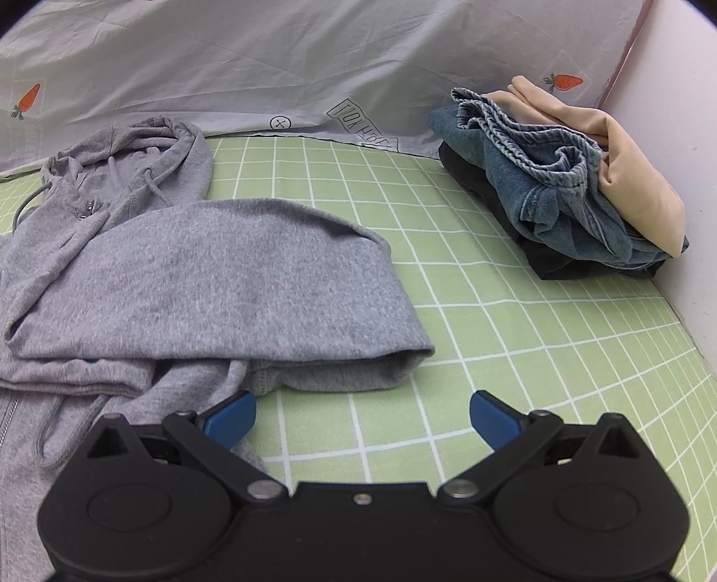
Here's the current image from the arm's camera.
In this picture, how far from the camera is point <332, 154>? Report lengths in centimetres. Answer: Point <332, 154> sits about 39.2 centimetres away.
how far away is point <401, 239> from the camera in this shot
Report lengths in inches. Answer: Somewhere near 11.3 inches.
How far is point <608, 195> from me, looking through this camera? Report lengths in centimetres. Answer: 20.9 centimetres.
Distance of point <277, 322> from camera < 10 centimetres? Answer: no
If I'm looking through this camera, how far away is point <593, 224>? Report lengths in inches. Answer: Roughly 9.0 inches.
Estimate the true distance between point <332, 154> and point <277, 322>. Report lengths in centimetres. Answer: roughly 30.6 centimetres
